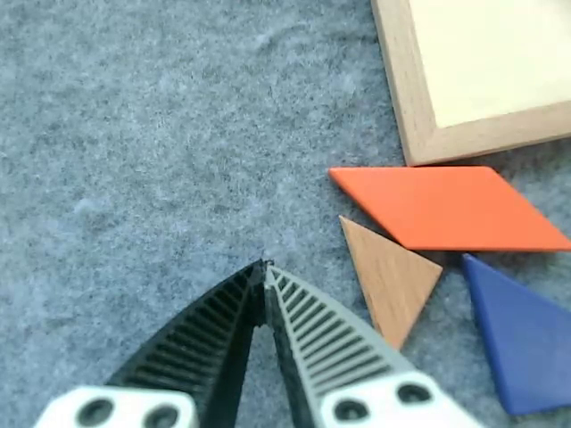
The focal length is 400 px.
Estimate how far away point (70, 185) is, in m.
0.144
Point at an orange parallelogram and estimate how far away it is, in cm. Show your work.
Pixel: (446, 208)
Endpoints: (449, 166), (449, 250)
Span in pixels = 250 - 166 = 84 px
Actual span ≈ 2.5 cm
Depth = focal length · actual span / span in pixels = 400 · 2.5 / 84 = 11.9 cm
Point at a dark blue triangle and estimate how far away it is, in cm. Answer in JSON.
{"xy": [526, 342], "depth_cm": 11.4}
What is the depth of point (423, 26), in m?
0.129
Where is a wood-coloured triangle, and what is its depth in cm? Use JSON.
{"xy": [390, 279], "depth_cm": 12.0}
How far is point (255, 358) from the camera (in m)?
0.133
